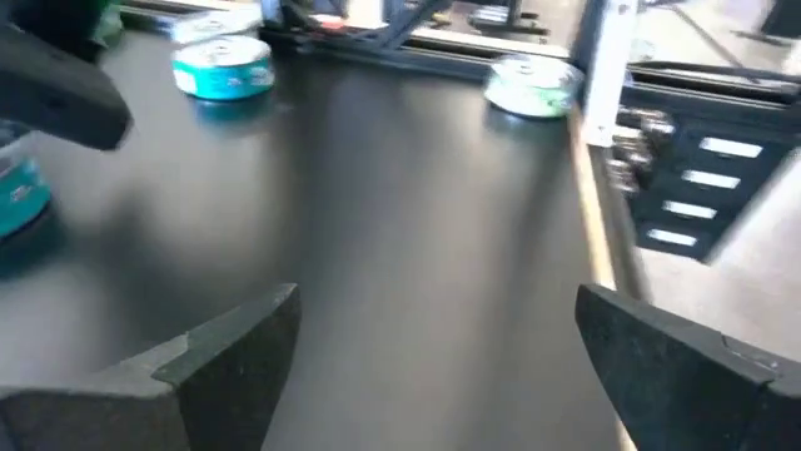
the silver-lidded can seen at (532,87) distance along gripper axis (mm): 300
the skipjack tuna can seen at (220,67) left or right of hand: left
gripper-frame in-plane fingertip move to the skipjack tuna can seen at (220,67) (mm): 173 to the left and 69 up
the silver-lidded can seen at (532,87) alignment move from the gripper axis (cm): 10.8 to the right and 5.1 up
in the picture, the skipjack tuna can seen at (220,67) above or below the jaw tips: above
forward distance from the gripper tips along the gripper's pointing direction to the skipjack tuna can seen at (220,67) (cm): 28.6
